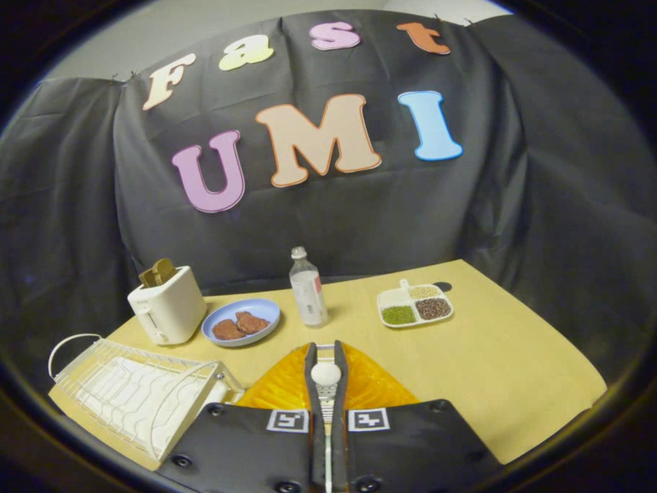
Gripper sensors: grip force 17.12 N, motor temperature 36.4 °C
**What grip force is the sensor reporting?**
17.12 N

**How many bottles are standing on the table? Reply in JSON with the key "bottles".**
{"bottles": 1}

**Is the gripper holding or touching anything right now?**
A round whitish thing shows between the fingers, but it isn't clear whether the gripper is actually holding it.

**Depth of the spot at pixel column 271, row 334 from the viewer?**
Roughly 50.1 cm from the viewpoint.

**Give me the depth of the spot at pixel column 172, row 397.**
Looks like 28.7 cm.

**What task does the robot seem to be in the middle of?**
It seems to be getting ready to handle food or kitchen items on a table, though the exact task isn't clear.

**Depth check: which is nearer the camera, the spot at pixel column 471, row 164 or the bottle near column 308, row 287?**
It's the bottle near column 308, row 287.

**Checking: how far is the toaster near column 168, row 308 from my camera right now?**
46.3 cm from the camera.

